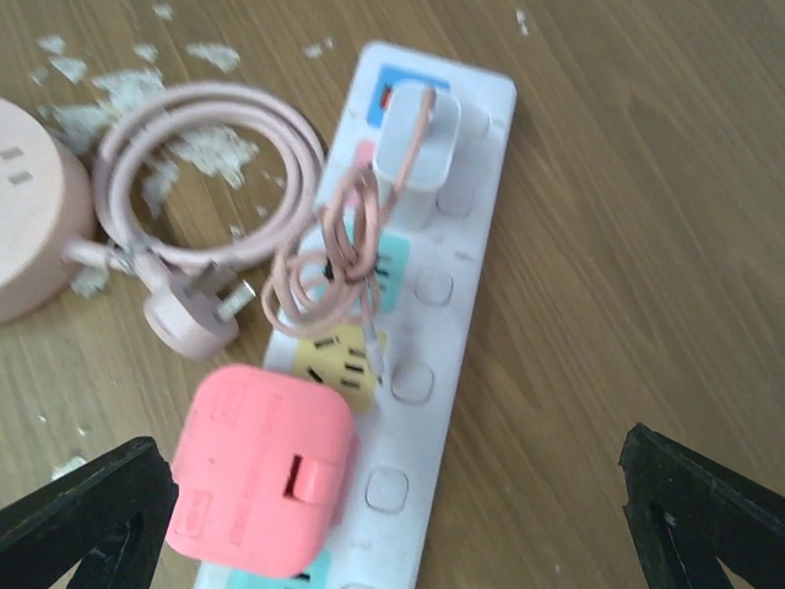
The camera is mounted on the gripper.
Q: Would a coin placed midway between the white plastic power strip and the pink folding adapter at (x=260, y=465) be on the right of the pink folding adapter in the photo?
A: yes
Q: Starting your eye at the pink folding adapter in the image and moving it to the white plastic power strip, does your gaze move right or left?
A: right
Q: If you scatter-plot the objects' pixel coordinates on matplotlib's default y-up axes without inverting them, which of the white plastic power strip or the pink folding adapter is plotted lower?
A: the white plastic power strip
